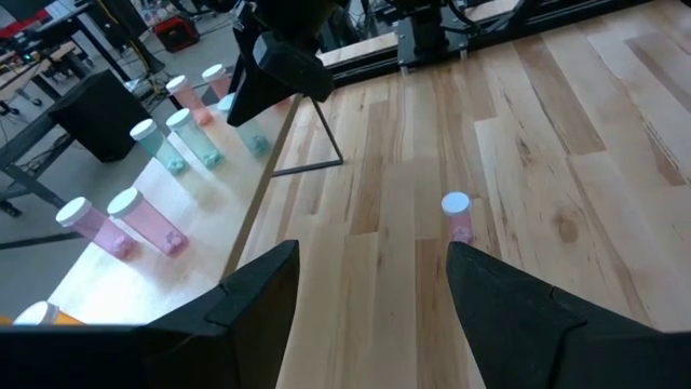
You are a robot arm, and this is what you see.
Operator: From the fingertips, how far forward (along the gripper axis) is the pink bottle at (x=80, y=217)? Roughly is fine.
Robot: 7 inches
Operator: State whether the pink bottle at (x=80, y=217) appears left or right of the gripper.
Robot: left
